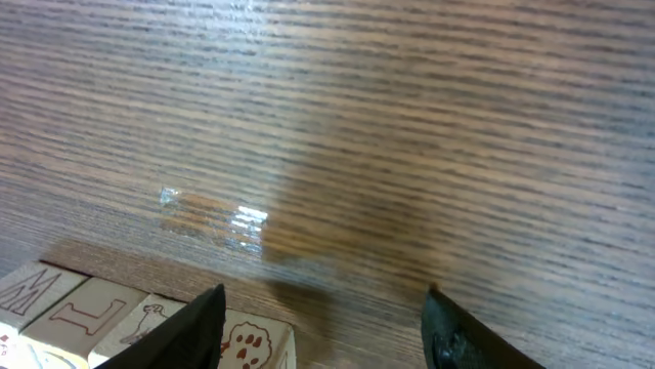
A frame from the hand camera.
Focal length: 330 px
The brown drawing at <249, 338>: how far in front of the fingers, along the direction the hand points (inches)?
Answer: Roughly 0.3 in.
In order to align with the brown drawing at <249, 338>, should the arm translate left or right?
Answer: Left for the brown drawing at <249, 338>.
